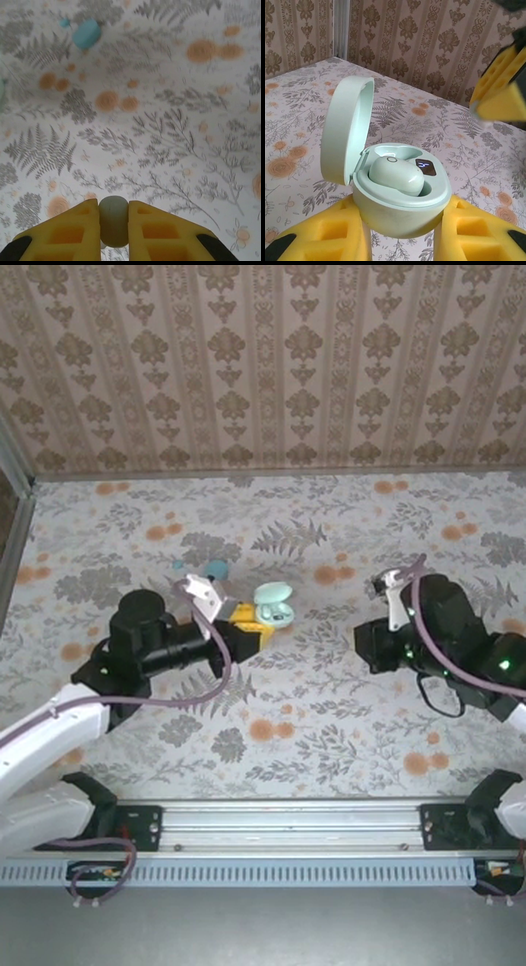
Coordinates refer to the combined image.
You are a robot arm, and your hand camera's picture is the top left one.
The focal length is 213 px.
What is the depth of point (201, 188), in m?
0.276
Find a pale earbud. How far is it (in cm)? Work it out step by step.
Pixel: (114, 212)
Edge pixels: (113, 196), (113, 247)
Size in pixels = 247 - 196 = 51 px
True size ≈ 2.0 cm
Depth = focal length · true size / size in pixels = 213 · 2.0 / 51 = 8.4 cm
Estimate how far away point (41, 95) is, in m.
0.426
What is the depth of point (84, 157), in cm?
34.8
